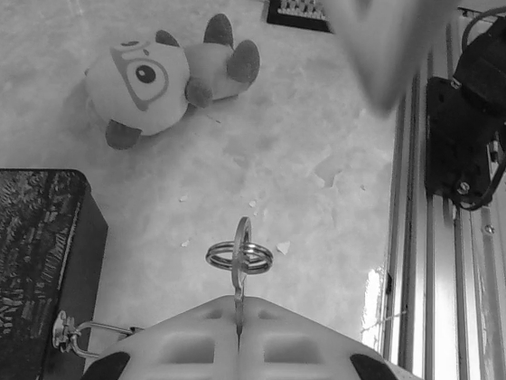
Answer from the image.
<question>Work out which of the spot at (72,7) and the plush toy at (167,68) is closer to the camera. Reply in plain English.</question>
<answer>Should be the plush toy at (167,68).</answer>
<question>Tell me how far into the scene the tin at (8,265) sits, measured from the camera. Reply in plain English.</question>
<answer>235 mm from the camera.</answer>
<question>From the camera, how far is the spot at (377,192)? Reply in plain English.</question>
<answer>That's 403 mm.</answer>
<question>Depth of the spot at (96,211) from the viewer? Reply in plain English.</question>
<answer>About 311 mm.</answer>
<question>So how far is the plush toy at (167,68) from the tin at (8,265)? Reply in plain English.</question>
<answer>It's about 237 mm.</answer>
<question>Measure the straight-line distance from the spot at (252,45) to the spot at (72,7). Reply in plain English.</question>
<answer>About 338 mm apart.</answer>
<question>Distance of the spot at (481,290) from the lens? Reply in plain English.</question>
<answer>Estimated at 354 mm.</answer>
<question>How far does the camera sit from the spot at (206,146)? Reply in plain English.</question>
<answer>The spot at (206,146) sits about 414 mm away.</answer>
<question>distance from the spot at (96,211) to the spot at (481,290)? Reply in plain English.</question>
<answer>It comes to 372 mm.</answer>
